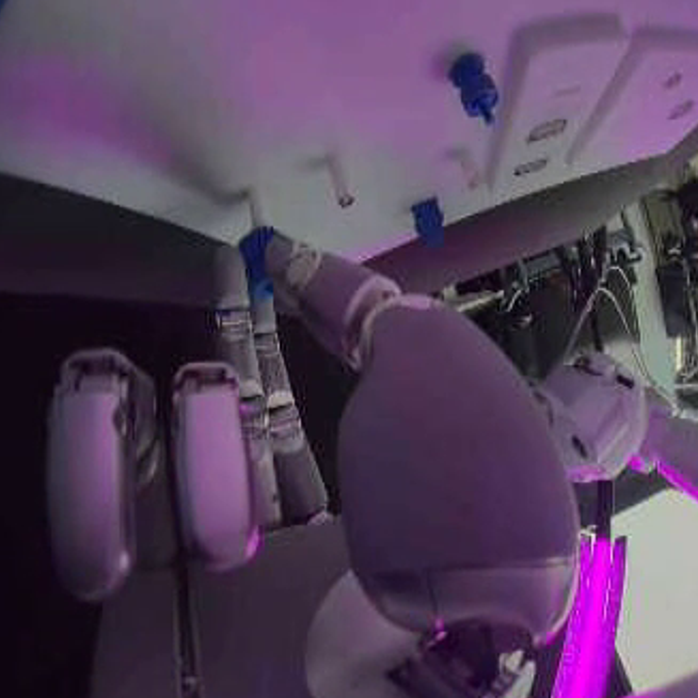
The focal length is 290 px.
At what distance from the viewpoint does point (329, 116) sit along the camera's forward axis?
0.097m

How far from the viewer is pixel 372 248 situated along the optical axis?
24.8cm

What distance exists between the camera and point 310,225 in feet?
0.571

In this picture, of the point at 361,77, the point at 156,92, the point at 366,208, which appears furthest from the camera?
the point at 366,208

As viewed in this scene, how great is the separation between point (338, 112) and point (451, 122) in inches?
2.29

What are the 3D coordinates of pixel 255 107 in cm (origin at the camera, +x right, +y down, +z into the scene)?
(-3.1, -6.6, 8.2)

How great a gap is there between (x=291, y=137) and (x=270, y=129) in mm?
10

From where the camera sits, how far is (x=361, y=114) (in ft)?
0.331

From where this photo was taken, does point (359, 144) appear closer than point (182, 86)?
No

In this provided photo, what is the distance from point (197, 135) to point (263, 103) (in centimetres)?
2.5

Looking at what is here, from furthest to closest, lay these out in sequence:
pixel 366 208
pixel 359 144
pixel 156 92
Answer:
pixel 366 208 → pixel 359 144 → pixel 156 92

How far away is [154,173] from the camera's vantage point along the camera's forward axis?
87mm

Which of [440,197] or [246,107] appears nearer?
[246,107]

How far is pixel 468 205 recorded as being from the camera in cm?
21.4

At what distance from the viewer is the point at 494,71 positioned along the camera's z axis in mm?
88

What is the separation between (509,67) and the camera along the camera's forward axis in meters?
0.085

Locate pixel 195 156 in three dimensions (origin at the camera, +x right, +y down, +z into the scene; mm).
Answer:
(-57, -59, 90)

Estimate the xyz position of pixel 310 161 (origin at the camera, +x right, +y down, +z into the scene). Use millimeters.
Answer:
(-17, -68, 119)

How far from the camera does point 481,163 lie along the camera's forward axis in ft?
0.507

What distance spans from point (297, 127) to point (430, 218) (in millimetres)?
117

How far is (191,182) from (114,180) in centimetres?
3.2

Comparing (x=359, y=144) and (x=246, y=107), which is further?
(x=359, y=144)

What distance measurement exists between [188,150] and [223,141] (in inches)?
0.51
